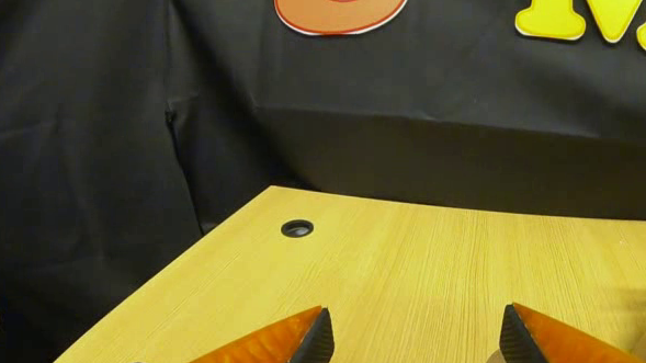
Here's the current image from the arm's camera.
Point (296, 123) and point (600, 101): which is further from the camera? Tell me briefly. My answer is point (296, 123).
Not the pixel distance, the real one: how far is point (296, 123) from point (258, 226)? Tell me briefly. Roughly 201 millimeters in a straight line.
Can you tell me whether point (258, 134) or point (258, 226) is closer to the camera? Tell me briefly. Point (258, 226) is the nearer one.
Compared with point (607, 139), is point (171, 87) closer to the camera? No.
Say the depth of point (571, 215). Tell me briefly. Point (571, 215) sits about 446 millimeters away.
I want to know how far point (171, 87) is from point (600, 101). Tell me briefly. The distance is about 731 millimeters.
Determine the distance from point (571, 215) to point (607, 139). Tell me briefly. approx 154 millimeters
